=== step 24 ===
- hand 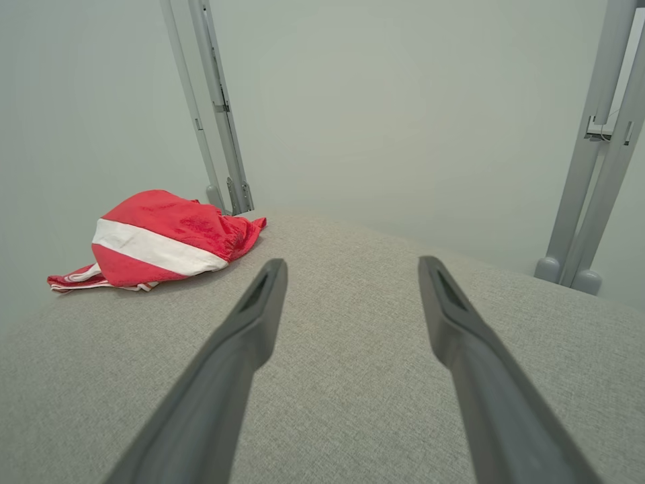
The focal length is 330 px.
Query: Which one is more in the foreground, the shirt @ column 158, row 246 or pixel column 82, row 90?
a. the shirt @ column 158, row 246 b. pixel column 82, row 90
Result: a
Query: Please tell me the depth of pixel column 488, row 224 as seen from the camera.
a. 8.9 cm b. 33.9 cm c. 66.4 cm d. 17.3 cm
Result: c
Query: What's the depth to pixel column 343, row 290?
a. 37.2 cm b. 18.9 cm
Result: a
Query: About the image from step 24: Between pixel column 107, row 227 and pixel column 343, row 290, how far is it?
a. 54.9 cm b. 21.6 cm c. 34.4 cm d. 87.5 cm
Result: c
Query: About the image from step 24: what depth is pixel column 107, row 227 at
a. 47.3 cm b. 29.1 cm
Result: a
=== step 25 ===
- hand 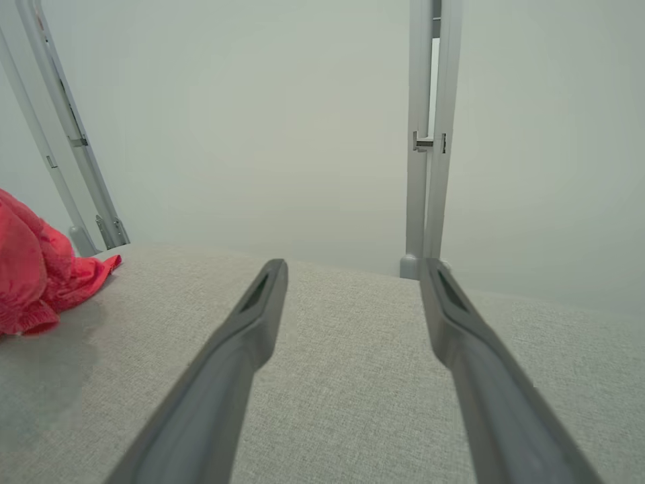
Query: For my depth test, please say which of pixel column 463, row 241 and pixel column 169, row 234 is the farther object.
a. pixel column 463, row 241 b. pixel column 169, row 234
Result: b
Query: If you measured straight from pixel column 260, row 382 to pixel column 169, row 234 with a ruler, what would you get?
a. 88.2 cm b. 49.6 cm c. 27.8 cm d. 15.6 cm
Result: a
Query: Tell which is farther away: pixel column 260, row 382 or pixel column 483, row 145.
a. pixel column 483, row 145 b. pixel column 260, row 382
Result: a
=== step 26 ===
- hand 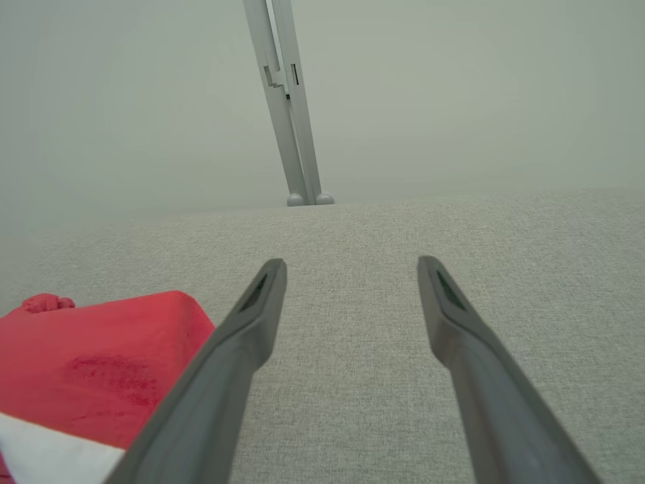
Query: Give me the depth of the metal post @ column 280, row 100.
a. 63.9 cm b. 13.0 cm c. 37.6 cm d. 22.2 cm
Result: a
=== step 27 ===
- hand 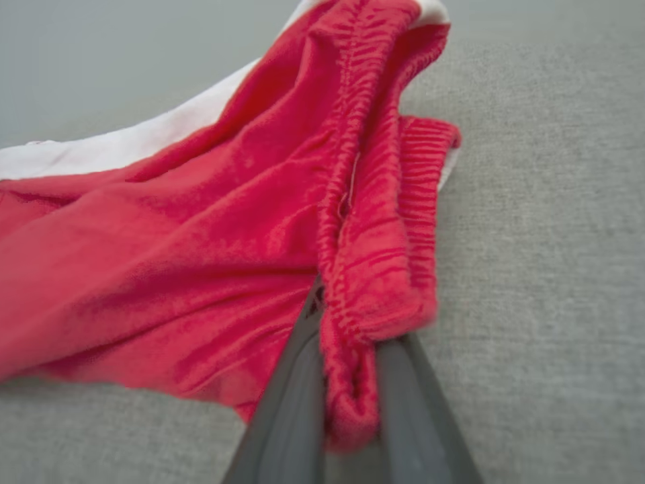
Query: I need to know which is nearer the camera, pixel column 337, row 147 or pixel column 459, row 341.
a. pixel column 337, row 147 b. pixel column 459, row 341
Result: b
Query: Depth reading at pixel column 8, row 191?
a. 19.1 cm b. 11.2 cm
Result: a
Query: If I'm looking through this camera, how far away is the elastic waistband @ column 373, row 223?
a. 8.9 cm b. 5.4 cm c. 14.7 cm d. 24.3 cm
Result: a
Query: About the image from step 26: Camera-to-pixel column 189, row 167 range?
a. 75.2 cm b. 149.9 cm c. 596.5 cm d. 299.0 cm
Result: a
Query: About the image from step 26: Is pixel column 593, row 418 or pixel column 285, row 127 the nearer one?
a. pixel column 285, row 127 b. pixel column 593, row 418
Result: b
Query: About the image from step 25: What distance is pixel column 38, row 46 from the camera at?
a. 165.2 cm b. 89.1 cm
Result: b
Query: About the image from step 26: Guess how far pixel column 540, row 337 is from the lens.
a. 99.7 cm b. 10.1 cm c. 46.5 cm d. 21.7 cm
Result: d
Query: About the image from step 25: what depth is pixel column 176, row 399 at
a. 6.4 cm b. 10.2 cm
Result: a
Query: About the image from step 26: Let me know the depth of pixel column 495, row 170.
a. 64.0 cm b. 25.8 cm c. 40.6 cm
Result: a
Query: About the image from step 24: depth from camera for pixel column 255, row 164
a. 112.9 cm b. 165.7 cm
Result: a
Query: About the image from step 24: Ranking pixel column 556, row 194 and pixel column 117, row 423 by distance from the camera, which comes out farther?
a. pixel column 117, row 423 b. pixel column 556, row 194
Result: b
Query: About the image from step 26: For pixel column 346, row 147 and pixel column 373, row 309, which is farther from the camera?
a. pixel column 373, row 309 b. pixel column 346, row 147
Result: b
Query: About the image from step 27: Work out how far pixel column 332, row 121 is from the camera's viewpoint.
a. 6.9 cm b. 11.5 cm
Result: b
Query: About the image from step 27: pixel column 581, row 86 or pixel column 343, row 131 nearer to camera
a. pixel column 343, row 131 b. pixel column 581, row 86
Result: a
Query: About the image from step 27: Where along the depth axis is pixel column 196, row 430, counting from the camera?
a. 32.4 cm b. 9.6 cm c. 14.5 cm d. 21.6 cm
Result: b
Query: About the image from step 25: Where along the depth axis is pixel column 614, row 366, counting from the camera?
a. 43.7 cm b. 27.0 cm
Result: b
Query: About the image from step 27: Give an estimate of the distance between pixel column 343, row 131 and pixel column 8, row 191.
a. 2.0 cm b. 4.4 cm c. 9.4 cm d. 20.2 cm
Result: d
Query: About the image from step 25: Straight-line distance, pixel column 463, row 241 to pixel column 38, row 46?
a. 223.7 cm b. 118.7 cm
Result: b
